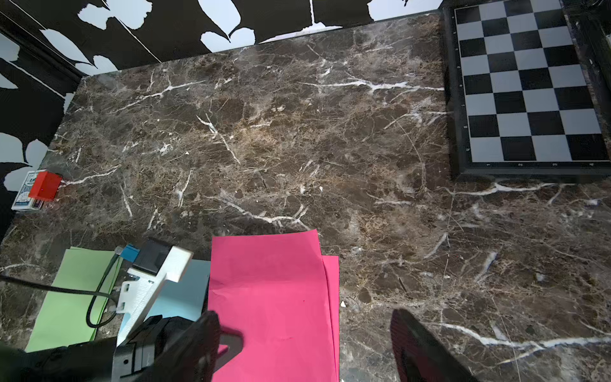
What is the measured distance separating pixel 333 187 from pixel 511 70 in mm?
285

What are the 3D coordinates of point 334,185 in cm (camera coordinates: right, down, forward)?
(5.1, -1.5, 33.7)

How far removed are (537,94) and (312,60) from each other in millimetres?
349

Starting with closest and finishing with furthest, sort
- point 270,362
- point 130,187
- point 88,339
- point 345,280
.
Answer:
point 270,362
point 345,280
point 88,339
point 130,187

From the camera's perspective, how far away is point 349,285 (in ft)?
0.949

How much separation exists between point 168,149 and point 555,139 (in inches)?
24.28

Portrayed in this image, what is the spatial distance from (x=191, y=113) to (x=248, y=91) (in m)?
0.137

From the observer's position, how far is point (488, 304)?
247 mm

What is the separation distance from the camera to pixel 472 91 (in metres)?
0.299

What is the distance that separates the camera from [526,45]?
0.984 feet

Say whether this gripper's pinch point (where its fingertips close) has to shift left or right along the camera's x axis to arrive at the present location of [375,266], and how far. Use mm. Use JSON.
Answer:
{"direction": "right", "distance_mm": 98}

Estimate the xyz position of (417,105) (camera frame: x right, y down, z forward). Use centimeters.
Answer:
(18.6, -13.7, 34.5)

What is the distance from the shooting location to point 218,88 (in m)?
0.472

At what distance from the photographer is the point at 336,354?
23.1cm

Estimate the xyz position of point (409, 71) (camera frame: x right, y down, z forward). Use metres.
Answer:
(0.185, -0.200, 0.367)

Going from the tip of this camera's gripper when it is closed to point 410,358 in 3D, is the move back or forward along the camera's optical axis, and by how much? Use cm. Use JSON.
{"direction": "back", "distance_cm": 1.8}

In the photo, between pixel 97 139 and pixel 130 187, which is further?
pixel 97 139

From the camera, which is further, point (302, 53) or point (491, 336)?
point (302, 53)

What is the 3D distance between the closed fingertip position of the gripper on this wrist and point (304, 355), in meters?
0.171

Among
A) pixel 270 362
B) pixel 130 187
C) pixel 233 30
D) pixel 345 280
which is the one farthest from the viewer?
pixel 233 30

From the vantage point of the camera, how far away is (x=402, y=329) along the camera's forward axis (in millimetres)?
82

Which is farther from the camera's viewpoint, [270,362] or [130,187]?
[130,187]

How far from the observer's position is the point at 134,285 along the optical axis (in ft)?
0.694

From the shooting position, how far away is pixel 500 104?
0.283 meters

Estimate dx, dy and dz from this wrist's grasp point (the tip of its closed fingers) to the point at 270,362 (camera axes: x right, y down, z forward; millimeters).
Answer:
(-34, 115, 133)

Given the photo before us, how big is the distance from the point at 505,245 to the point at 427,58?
0.298m

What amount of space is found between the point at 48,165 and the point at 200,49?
46.7 centimetres
